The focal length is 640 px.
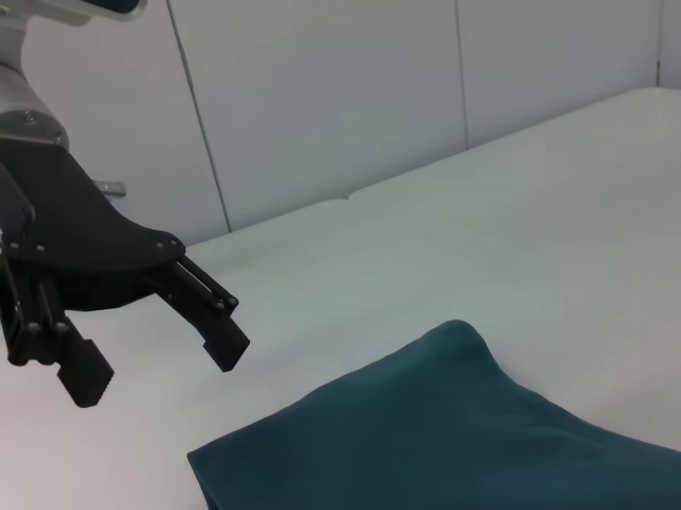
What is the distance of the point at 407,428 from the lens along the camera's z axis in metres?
0.427

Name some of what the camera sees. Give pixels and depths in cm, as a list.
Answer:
- shirt [447, 436]: 41.4 cm

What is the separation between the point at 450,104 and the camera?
0.926 metres

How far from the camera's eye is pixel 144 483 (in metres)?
0.424

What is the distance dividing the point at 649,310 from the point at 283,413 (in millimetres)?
289

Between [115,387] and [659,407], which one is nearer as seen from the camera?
[659,407]

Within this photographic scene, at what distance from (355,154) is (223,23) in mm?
243

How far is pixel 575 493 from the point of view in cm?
35.7

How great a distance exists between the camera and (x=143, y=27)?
0.714 m

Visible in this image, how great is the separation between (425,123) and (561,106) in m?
0.247

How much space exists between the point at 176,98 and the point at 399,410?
488 millimetres

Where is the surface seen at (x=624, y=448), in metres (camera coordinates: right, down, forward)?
(0.162, 0.111, 0.379)

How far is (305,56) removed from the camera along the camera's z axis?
80.4 centimetres

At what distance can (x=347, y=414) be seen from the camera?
447 millimetres

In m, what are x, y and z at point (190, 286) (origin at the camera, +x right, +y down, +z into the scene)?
(-0.067, 0.012, 0.279)

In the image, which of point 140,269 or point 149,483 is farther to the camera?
point 149,483

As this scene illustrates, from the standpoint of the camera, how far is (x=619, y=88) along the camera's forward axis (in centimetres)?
104.9

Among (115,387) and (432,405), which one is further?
(115,387)
